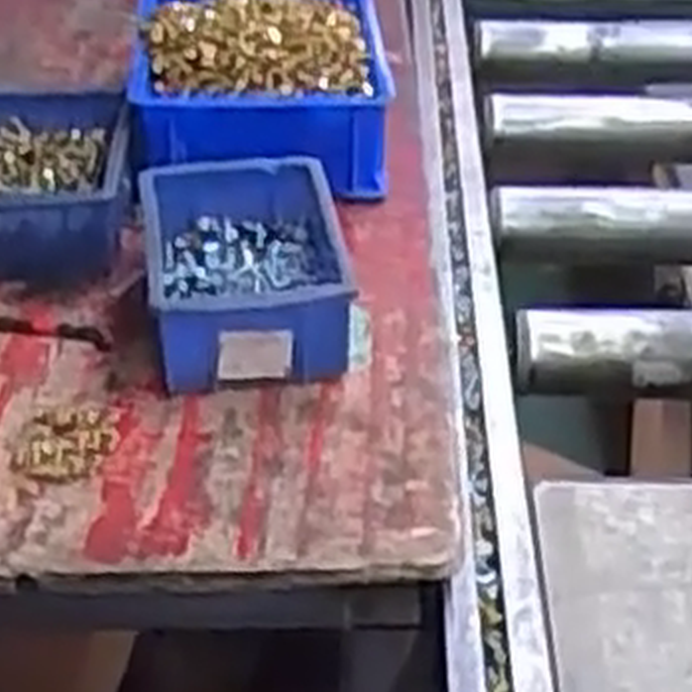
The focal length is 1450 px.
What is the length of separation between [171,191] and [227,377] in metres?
0.142

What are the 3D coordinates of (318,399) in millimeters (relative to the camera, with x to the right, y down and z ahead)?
(-13, 25, 672)

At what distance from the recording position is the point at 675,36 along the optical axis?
3.904 feet

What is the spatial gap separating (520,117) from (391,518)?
1.785 ft

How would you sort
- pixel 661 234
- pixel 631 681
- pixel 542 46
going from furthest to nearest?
pixel 542 46 > pixel 661 234 > pixel 631 681

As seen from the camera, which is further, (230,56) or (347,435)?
(230,56)

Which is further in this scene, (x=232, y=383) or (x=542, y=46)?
(x=542, y=46)

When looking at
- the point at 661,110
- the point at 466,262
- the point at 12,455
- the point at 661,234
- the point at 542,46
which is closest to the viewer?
the point at 12,455

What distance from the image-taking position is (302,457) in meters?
0.634

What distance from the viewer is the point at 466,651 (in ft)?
1.894

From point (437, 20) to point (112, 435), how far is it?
26.29 inches

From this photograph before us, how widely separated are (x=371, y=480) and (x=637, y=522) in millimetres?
120

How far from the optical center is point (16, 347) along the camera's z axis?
0.712m

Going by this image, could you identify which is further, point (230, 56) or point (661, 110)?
point (661, 110)

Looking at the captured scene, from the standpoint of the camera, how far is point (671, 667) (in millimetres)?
566

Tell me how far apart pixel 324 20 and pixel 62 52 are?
240 millimetres

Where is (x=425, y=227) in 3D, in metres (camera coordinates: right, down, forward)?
(0.044, -0.067, 0.809)

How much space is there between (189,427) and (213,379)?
2.8 cm

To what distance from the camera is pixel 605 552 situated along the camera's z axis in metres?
0.625

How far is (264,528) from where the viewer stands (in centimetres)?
59.7

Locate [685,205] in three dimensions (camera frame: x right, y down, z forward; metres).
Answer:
(0.219, -0.091, 0.930)

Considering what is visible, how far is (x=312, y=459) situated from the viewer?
0.634 m

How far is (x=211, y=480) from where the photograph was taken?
2.044 ft
